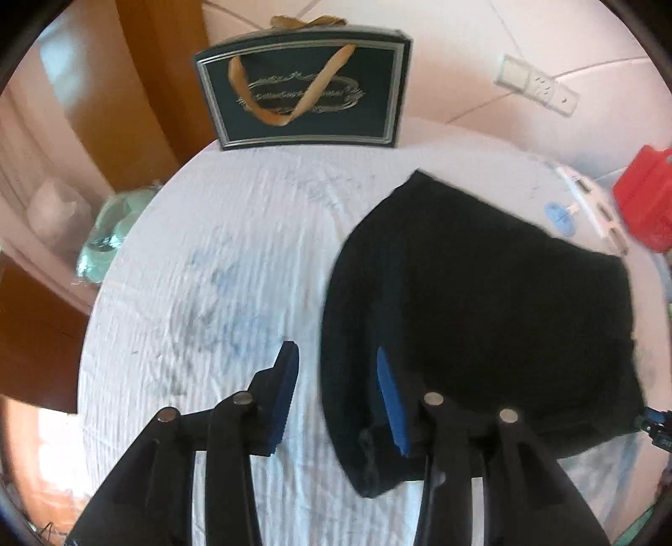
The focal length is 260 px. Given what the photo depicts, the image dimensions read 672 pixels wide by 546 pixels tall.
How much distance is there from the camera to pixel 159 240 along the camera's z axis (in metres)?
0.27

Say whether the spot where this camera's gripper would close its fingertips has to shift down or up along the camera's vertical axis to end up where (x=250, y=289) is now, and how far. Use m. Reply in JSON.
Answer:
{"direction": "up", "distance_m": 0.032}

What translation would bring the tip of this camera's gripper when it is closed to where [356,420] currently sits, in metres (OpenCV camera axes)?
(0.016, 0.068, 0.050)

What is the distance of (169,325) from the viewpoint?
218 millimetres

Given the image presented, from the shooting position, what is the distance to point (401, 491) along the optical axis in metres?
0.15

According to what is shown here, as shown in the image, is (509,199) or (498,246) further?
(509,199)

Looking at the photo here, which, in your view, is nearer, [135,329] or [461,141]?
[135,329]

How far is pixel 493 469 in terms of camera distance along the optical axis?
5.2cm

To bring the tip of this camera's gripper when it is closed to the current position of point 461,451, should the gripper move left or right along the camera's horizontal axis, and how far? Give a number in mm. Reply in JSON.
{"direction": "right", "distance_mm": 34}

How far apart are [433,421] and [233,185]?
33.4 cm

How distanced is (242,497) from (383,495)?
173mm

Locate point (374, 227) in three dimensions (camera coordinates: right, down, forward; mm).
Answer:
(38, -60, 256)

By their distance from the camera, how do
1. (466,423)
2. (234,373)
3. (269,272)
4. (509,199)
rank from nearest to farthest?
(466,423), (234,373), (269,272), (509,199)

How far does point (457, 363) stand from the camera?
0.19m

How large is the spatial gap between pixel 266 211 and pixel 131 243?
7.93 inches

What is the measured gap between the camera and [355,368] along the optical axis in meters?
0.20

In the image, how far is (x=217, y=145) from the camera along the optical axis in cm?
34.8

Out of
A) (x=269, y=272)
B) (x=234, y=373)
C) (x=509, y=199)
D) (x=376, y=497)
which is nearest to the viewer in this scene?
(x=376, y=497)

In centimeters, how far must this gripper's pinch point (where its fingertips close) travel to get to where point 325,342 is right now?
8.0

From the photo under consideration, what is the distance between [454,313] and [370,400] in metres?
0.10

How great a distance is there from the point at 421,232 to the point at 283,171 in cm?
19.1

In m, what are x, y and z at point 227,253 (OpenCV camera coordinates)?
(-0.114, -0.035, 0.253)

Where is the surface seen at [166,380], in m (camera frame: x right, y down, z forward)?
(-0.160, 0.088, 0.194)

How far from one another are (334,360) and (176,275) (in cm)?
19.1

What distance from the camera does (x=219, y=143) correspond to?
322 millimetres

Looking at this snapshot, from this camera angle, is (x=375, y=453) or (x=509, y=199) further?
(x=509, y=199)

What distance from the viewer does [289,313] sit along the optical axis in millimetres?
224
